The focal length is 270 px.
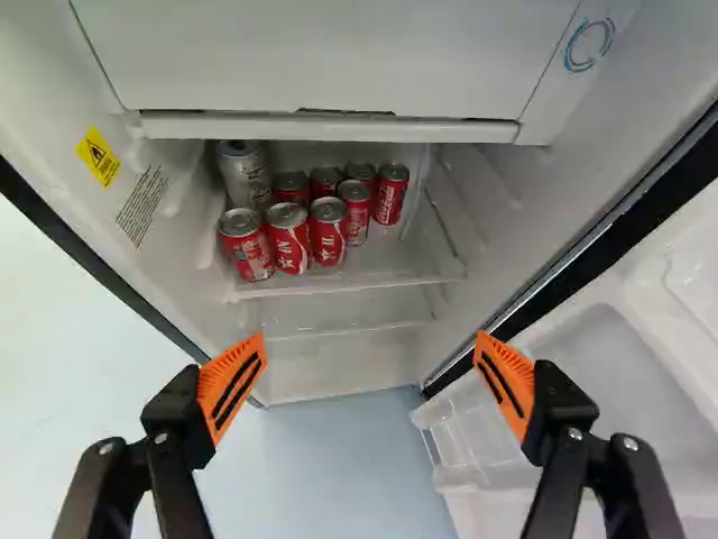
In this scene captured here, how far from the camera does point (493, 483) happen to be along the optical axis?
1.274 feet

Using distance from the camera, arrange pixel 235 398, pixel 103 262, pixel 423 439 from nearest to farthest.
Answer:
1. pixel 235 398
2. pixel 103 262
3. pixel 423 439

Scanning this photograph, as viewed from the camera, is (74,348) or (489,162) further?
(74,348)

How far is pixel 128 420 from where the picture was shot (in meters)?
0.616

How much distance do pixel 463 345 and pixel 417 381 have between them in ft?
0.912

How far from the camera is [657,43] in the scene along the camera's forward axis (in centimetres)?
17.9

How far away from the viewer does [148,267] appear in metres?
0.233

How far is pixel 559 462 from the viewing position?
9.5 cm

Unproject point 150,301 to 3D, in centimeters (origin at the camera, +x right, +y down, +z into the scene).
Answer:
(-20.7, 1.9, 25.0)

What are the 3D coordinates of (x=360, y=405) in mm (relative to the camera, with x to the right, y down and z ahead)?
(-25, 320, 688)

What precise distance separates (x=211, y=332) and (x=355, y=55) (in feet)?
1.139

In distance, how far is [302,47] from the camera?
0.590 ft

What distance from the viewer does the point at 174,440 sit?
102 mm

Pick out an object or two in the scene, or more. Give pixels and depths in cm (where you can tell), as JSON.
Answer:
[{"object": "red cans", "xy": [288, 238], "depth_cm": 36.9}, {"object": "shelf", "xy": [348, 281]}]

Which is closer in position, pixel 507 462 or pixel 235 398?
pixel 235 398

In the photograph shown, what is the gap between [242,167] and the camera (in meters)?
0.356

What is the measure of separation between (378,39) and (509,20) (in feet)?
0.317

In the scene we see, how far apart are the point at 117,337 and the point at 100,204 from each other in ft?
2.553
